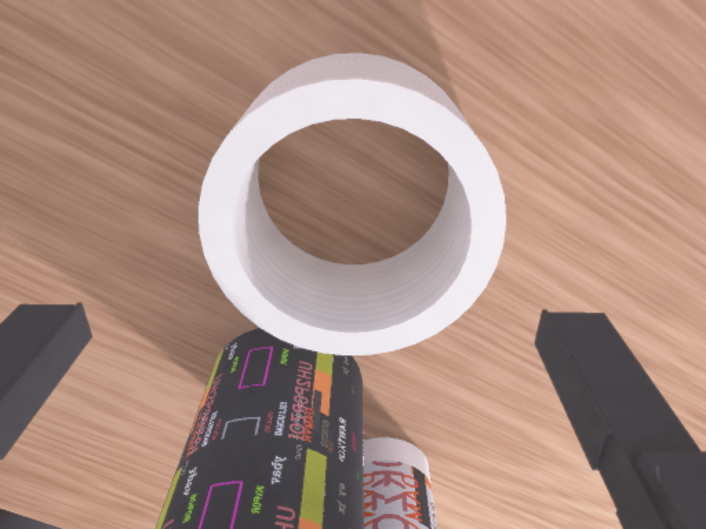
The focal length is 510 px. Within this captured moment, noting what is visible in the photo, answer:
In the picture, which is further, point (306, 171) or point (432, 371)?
point (432, 371)

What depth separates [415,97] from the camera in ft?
0.462

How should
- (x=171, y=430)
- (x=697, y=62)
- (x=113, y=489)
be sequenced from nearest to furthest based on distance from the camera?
(x=697, y=62), (x=171, y=430), (x=113, y=489)

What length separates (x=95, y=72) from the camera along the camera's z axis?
0.184 meters

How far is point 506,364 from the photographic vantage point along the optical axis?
0.826ft

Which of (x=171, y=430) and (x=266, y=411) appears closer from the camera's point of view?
(x=266, y=411)

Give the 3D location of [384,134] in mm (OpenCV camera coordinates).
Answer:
(12, -50, 195)

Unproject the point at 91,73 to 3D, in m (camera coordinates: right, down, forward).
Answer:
(-0.094, -0.069, 0.185)

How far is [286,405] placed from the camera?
193 mm

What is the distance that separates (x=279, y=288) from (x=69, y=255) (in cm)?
10.4

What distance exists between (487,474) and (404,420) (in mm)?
66

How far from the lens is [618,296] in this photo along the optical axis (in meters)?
0.231

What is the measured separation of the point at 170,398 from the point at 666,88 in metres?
0.260

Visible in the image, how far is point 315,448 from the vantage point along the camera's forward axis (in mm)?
182

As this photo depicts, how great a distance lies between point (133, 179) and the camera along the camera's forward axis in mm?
205

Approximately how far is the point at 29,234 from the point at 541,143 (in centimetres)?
21.4

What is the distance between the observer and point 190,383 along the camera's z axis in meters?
0.260
